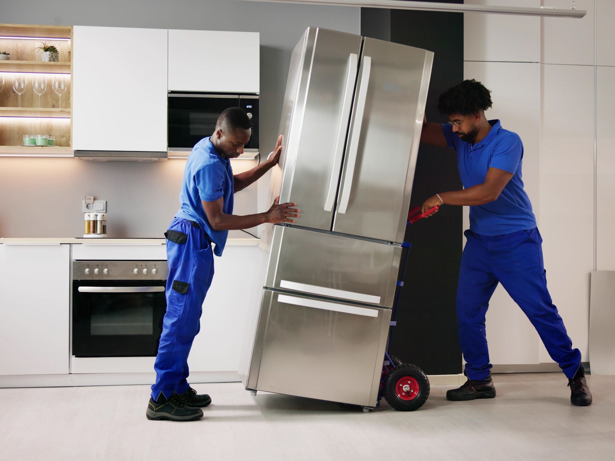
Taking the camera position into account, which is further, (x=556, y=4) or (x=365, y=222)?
(x=556, y=4)

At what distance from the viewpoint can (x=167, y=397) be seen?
2653 millimetres

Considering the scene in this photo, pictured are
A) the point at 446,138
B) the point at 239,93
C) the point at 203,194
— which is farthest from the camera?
the point at 239,93

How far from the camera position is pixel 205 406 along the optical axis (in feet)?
9.48

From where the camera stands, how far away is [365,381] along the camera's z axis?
273 centimetres

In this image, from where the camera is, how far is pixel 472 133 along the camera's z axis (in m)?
2.96

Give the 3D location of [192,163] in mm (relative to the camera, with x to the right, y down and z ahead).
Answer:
(-544, -316, 2644)

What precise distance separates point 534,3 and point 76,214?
134 inches

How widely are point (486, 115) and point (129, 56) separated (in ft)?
7.58

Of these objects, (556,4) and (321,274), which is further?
(556,4)

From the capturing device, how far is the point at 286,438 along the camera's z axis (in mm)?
2393

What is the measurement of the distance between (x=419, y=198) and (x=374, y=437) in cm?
146

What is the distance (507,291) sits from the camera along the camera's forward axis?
3128 millimetres

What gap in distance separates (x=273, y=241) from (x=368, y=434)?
956 mm

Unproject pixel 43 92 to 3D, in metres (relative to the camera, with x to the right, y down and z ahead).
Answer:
(-1.78, -0.93, 3.74)

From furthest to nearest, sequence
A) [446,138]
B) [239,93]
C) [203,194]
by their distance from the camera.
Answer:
1. [239,93]
2. [446,138]
3. [203,194]

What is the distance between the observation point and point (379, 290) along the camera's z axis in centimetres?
271

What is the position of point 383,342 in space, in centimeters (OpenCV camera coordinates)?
(37, 55, 273)

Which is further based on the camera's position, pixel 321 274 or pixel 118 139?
pixel 118 139

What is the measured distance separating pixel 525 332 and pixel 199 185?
2.36 m

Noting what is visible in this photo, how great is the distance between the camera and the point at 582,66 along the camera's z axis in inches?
150

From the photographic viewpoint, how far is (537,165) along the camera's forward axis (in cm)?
367

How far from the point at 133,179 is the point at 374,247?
2052 millimetres
